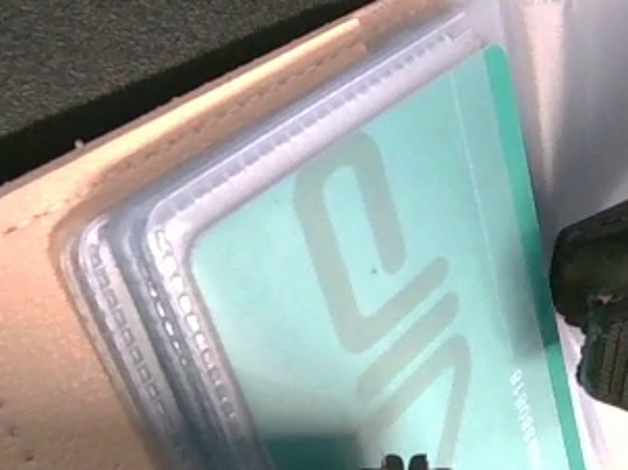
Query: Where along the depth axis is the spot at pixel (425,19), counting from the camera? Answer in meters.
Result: Its depth is about 0.104 meters.
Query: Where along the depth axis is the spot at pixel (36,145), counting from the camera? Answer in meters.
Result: Its depth is about 0.077 meters.
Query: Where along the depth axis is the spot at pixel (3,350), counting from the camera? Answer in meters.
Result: Its depth is about 0.072 meters.
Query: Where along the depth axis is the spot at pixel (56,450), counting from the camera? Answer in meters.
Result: Its depth is about 0.076 meters.
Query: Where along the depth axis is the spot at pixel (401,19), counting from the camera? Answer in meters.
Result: Its depth is about 0.104 meters.
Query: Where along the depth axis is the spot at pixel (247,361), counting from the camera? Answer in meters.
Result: Its depth is about 0.083 meters.
